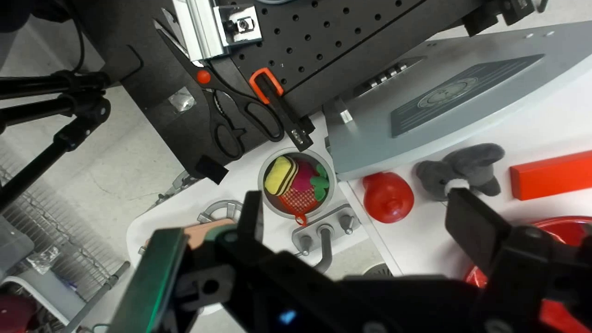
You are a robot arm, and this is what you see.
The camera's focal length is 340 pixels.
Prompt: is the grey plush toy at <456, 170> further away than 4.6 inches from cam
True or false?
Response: True

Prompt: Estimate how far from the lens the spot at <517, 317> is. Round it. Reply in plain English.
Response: Roughly 3 inches.

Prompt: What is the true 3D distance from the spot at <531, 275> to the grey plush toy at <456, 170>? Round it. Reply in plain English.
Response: My estimate is 8 inches.

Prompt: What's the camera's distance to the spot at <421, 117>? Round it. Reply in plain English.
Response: I'd say 12 inches.

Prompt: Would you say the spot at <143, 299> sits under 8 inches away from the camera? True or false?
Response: True

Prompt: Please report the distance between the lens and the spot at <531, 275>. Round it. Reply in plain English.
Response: It's 3 inches away.

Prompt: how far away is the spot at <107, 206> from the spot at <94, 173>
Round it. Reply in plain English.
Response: My estimate is 5 inches.

